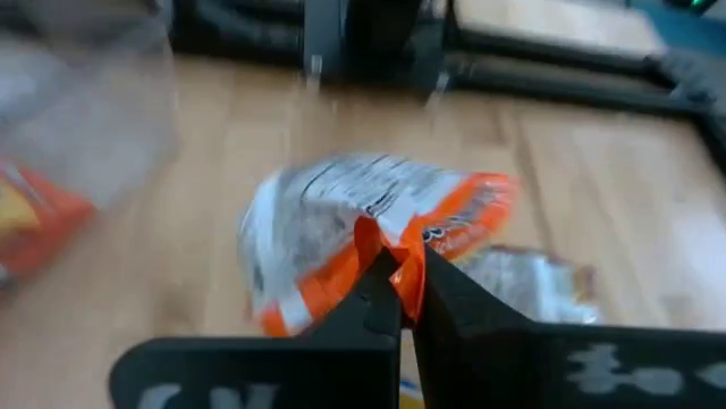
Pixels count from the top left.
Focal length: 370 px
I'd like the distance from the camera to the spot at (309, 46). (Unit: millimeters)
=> 297 mm.
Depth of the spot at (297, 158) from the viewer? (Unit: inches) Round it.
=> 11 in.
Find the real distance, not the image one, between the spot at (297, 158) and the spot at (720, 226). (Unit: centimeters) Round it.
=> 40 cm.
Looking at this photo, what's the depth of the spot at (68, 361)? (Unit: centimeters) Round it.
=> 19 cm.
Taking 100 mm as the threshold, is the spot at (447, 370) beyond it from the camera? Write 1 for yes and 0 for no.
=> 0
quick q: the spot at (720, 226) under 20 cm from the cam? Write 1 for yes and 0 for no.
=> 0
